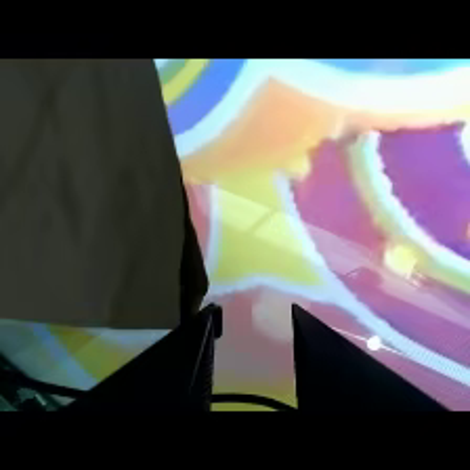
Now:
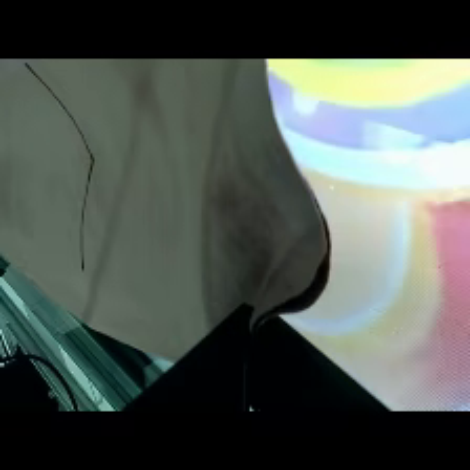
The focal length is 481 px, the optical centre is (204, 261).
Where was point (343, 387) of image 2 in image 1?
on the gripper
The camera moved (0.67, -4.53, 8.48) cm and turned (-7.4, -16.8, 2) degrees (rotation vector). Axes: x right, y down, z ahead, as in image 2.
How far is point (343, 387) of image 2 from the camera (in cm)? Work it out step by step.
In image 1: it moves with the camera, so can't triangulate
Estimated depth: about 10.8 cm
